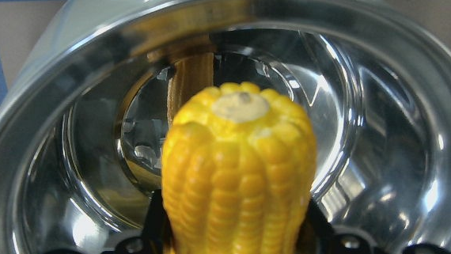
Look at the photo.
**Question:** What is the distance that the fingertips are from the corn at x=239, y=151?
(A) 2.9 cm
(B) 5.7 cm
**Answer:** B

